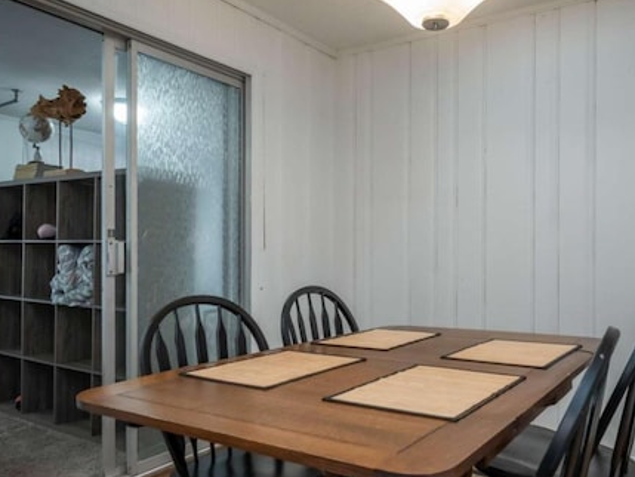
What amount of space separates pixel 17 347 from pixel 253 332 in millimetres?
2756

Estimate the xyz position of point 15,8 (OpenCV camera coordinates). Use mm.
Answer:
(-1613, -1231, 3052)

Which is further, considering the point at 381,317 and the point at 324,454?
the point at 381,317

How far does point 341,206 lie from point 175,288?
135 cm

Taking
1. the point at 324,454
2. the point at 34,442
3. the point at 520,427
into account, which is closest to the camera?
the point at 324,454

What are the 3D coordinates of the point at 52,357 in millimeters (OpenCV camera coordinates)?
(-1706, 771, 3616)

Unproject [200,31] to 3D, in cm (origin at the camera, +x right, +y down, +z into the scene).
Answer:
(-57, -102, 277)

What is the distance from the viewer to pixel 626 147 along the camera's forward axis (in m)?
2.68

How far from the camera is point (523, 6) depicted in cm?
293

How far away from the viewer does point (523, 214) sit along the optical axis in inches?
116

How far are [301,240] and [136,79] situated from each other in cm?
134

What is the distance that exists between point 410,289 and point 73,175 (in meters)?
2.20

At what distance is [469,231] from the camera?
10.3 ft

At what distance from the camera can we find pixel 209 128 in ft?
9.61

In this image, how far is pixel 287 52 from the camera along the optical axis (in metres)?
3.34

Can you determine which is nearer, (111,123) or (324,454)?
(324,454)

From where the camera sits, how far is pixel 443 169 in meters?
3.24

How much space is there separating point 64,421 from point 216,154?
6.22 ft

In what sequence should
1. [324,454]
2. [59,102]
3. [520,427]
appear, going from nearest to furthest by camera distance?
[324,454] < [520,427] < [59,102]

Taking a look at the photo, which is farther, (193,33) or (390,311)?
(390,311)

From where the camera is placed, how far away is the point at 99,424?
321 cm

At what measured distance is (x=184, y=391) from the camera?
1.27 meters

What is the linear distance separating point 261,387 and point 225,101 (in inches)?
82.4
